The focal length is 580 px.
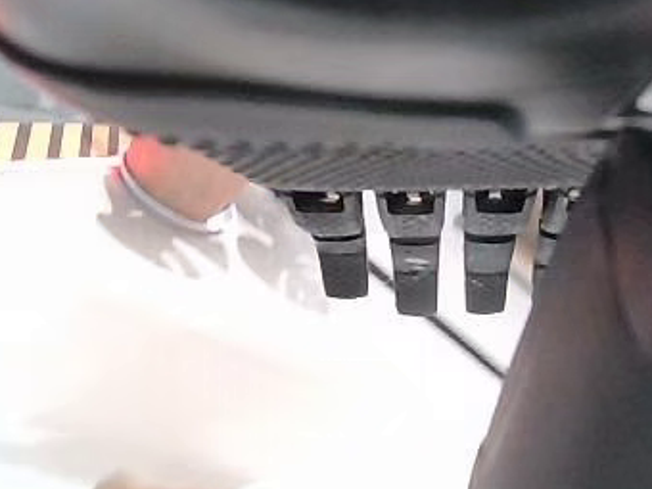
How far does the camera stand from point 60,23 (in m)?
0.06

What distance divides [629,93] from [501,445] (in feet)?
0.17

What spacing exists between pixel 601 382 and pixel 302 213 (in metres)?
0.08

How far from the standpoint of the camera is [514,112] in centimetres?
5.8

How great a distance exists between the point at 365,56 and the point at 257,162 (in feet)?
0.10

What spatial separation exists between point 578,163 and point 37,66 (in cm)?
5.9

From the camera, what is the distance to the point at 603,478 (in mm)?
62

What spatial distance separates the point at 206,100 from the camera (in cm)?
6.9

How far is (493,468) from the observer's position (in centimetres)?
8.1

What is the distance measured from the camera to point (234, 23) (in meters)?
0.06

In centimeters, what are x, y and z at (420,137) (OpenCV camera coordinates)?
(1.1, -1.2, 6.7)

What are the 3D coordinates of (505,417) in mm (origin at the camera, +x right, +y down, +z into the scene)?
(26, 25, 80)

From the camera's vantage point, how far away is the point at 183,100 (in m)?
0.07

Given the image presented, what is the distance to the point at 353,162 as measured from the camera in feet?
0.27

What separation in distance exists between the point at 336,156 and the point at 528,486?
0.05 metres

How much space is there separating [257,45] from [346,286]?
113mm

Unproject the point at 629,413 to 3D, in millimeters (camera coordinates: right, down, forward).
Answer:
(34, 19, 58)

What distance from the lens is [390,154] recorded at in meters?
0.08
